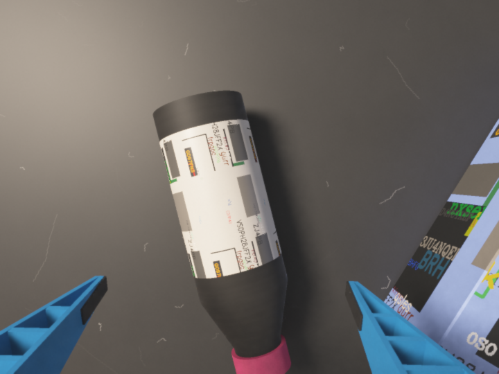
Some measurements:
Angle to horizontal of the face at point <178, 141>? 25°
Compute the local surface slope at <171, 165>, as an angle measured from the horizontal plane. 49°
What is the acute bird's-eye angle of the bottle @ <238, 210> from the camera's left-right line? 76°
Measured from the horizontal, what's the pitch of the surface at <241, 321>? 22°
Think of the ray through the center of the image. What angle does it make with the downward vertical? 4°
